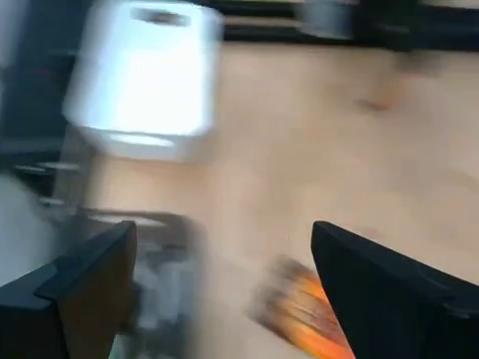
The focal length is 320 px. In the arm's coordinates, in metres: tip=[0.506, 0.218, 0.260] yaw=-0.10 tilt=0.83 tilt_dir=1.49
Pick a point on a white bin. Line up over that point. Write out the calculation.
White bin: at (139, 100)
Going straight down, the gripper lands at: (212, 314)
Gap right in the image ~ -0.080 m
Gap up in the image ~ 0.217 m
Image right, in the arm's axes = (cos(yaw), sin(yaw)) = (cos(-0.10), sin(-0.10)) = (0.995, -0.100)
Image up, in the arm's axes = (-sin(yaw), cos(yaw)) = (0.100, 0.995)
Move = gap right * image right + gap up * image up = -0.080 * (0.995, -0.100) + 0.217 * (0.100, 0.995) = (-0.058, 0.224) m
Goal = tip + move = (0.506, 0.218) + (-0.058, 0.224) = (0.448, 0.442) m
Length of the move = sqrt((-0.058)**2 + 0.224**2) = 0.231 m
Lined up before the move (within 0.02 m)? 0.231 >= 0.02, so no
